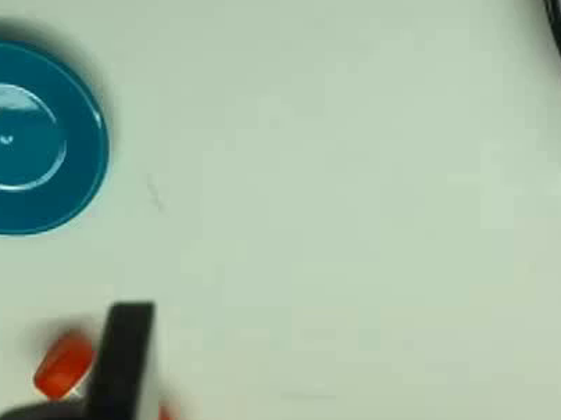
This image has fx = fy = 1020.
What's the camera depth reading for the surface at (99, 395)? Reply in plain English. Estimated at 12.6 centimetres.
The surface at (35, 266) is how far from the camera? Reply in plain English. Estimated at 50.2 centimetres.
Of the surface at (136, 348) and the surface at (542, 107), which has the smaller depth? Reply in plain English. Looks like the surface at (136, 348).
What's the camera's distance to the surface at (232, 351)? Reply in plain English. I'd say 51.7 centimetres.
